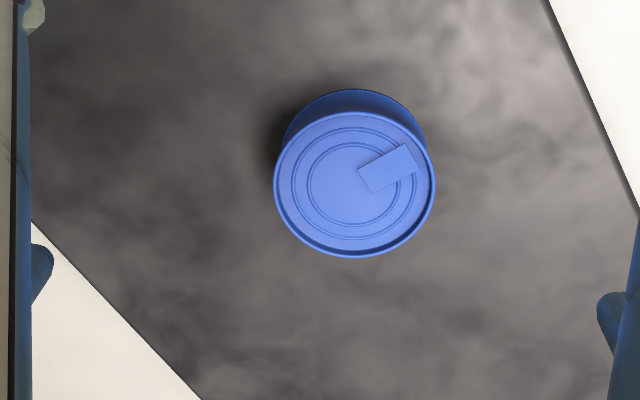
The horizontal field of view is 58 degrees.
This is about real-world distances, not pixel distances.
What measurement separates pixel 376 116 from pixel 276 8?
2.65 inches

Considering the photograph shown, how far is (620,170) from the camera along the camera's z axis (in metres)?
0.279

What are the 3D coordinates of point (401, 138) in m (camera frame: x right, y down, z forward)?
(0.035, -0.026, 0.243)

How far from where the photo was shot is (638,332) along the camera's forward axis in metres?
0.048

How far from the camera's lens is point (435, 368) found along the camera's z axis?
34.1 cm

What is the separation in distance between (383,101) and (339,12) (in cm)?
4.3

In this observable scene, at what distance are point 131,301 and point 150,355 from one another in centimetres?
5.6

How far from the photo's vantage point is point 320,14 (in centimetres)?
25.2

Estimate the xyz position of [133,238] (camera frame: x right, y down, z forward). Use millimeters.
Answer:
(-101, 21, 310)

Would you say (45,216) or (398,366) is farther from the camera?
(398,366)

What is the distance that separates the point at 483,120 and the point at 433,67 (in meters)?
0.036

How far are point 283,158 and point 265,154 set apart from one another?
3.6 cm

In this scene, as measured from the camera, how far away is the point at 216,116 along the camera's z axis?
0.276 meters

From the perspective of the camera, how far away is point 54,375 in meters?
0.380

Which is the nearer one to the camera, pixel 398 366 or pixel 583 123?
pixel 583 123

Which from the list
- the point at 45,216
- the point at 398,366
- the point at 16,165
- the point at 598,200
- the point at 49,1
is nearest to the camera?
the point at 16,165

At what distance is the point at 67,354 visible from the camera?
371 millimetres

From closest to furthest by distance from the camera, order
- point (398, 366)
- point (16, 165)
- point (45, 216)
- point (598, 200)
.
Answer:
point (16, 165) < point (598, 200) < point (45, 216) < point (398, 366)

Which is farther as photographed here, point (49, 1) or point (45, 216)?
point (45, 216)

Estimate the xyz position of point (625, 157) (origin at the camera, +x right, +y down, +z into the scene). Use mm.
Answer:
(155, -22, 290)

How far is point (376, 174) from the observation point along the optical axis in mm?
249

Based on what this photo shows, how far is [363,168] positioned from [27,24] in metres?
0.187

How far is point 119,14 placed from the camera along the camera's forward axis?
0.256 metres
